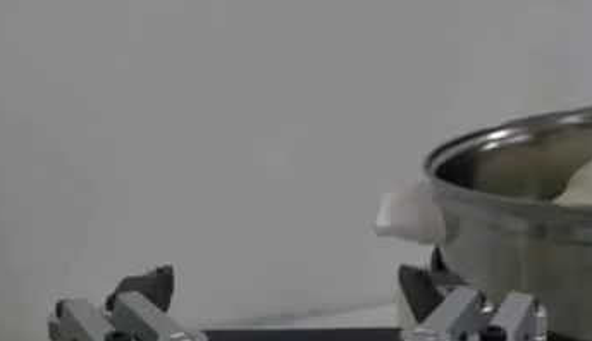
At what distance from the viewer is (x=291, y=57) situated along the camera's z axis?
24.59 inches

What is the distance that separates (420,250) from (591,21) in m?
0.316

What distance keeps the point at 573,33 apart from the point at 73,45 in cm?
55.5

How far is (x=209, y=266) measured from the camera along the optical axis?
67.3 centimetres

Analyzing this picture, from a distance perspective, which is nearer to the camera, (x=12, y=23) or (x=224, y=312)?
(x=12, y=23)

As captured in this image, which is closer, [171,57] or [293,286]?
[171,57]

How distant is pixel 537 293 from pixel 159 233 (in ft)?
1.548

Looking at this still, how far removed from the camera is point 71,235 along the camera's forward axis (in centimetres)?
65.6

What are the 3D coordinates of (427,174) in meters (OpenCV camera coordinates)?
(0.080, 0.002, 0.353)

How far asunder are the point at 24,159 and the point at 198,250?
0.228m

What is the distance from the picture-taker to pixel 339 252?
67.7cm

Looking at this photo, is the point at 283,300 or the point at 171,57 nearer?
the point at 171,57

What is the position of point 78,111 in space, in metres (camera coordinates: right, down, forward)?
(-0.249, -0.067, 0.626)

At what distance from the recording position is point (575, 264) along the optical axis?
0.260m

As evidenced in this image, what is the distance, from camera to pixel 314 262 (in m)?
0.678

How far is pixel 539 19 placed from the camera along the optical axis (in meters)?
0.629

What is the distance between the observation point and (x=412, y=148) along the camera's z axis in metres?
0.654

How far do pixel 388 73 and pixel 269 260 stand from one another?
0.256 m

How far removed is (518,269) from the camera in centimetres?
28.5

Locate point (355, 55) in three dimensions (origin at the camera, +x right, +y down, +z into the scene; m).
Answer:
(0.065, -0.127, 0.627)

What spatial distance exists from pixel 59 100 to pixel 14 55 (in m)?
0.070
